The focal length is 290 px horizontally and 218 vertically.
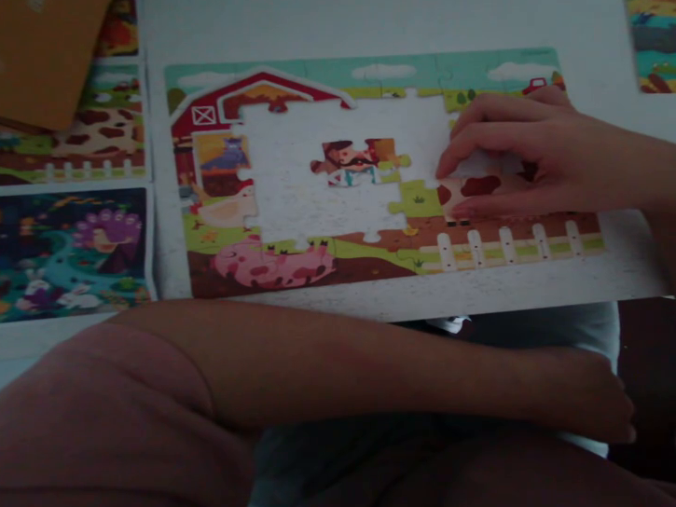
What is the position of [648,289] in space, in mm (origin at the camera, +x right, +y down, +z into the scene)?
(246, 40, 196)

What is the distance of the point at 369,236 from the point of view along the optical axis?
0.214m

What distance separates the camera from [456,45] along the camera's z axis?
192 millimetres

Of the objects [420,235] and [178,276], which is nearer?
[420,235]

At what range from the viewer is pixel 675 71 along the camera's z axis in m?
0.170

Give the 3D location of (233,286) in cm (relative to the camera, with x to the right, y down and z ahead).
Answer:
(-7.1, 2.9, 22.7)

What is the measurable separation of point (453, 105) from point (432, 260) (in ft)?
0.536

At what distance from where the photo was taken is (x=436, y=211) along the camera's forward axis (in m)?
0.206

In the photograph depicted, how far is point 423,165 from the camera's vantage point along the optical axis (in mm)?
205

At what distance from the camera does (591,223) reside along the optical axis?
0.194m

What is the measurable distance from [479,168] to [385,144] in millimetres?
78

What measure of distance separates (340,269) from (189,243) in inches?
4.33

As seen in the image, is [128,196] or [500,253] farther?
[128,196]

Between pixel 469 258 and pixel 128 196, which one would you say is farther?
pixel 128 196

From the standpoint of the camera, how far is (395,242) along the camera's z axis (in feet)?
0.693

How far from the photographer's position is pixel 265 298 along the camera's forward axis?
228 millimetres

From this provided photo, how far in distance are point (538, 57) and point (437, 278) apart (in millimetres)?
251

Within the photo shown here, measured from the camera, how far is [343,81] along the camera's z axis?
0.205 metres

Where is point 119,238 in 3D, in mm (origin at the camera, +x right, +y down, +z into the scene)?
(-148, -16, 230)

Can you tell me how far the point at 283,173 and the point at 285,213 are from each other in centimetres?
4.0

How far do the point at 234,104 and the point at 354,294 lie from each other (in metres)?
0.207
